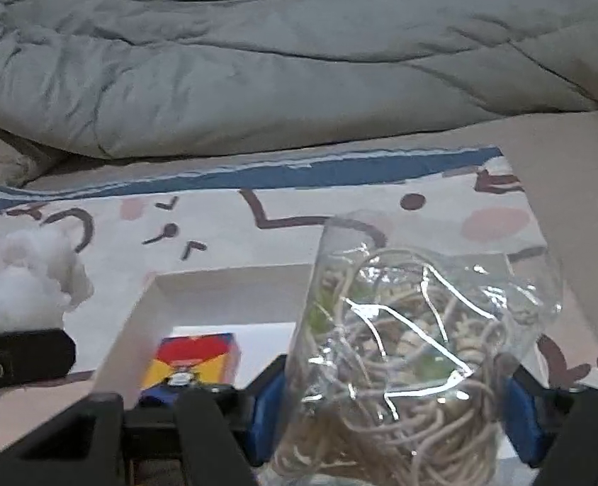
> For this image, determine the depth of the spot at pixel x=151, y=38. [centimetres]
It's about 81.2 centimetres away.
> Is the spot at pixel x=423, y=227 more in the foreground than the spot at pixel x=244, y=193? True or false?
True
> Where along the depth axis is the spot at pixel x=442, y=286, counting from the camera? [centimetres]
Roughly 13.5 centimetres from the viewpoint.
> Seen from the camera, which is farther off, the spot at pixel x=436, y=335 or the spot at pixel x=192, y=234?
The spot at pixel x=192, y=234 is the farther one.
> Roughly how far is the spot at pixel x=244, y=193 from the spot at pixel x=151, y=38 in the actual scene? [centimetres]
Just about 42.9 centimetres.
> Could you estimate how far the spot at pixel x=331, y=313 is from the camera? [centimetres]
Estimated at 13.7 centimetres.
